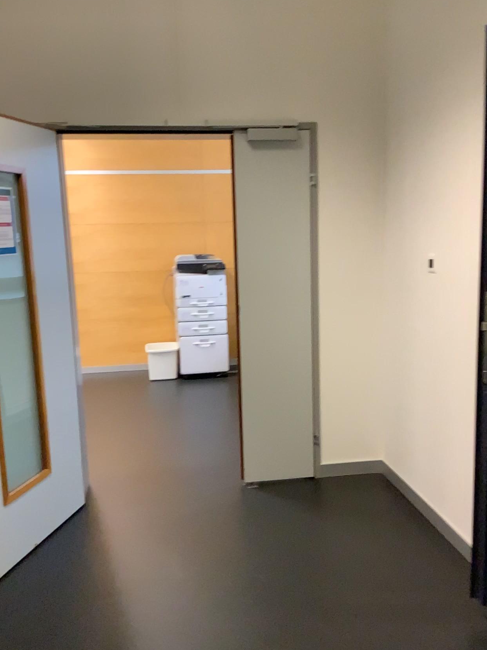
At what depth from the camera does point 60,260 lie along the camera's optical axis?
3144 millimetres

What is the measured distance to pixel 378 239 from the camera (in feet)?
11.8

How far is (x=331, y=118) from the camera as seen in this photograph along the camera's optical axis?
342cm

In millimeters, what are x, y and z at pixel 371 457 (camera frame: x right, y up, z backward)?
(778, -802, -3769)

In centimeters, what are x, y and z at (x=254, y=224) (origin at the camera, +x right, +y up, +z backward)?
(6, 55, -344)

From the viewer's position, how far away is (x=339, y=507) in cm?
330

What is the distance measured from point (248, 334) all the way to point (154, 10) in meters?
1.76

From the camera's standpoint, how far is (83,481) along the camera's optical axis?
3.47 m

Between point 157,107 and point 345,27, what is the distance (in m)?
1.10

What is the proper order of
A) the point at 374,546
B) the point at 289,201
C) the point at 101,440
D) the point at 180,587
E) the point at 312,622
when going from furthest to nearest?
the point at 101,440 → the point at 289,201 → the point at 374,546 → the point at 180,587 → the point at 312,622

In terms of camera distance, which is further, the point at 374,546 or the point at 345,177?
the point at 345,177

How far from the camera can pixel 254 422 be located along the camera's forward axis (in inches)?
141

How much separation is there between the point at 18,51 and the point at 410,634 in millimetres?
3177

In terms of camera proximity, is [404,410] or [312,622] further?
[404,410]

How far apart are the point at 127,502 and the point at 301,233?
1.76m

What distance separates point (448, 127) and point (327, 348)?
1404 mm

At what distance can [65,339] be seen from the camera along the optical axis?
3.18 meters

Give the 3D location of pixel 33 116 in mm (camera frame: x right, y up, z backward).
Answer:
(-1079, 1074, -3243)

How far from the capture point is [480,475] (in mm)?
2196

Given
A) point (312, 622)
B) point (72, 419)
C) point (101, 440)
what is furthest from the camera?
point (101, 440)

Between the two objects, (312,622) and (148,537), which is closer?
(312,622)

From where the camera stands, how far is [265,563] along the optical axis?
9.02ft

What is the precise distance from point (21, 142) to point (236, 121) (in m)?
1.12
